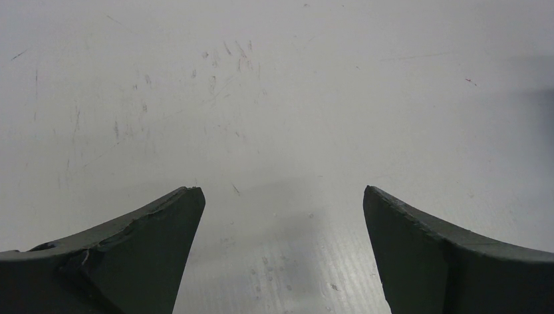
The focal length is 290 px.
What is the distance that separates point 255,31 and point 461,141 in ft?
0.768

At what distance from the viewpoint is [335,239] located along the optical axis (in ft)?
0.723

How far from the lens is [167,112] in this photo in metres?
0.262

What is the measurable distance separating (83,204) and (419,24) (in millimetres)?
384

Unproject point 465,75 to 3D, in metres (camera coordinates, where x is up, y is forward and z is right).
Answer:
(0.086, 0.300, 0.200)

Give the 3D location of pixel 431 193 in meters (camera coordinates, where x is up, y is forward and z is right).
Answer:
(-0.031, 0.239, 0.131)

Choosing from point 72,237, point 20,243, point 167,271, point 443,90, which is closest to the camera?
point 72,237

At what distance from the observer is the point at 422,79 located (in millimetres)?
294

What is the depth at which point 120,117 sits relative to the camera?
0.258 meters

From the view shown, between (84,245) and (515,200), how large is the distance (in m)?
0.304

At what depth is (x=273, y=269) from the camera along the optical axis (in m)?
0.209

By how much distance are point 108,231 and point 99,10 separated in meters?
0.323

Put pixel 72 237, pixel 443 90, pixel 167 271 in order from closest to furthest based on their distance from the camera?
pixel 72 237 → pixel 167 271 → pixel 443 90

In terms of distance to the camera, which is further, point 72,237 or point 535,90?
point 535,90

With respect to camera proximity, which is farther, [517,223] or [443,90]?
[443,90]

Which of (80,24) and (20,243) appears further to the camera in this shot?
(80,24)

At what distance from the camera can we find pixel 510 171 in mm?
252

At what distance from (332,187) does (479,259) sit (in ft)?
0.578

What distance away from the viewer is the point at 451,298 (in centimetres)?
7.2

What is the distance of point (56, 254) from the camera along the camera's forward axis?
2.45 inches

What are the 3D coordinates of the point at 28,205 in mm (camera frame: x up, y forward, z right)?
(-37, 222, -190)

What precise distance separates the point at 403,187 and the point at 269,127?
12.6 cm

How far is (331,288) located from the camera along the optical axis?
8.11 inches
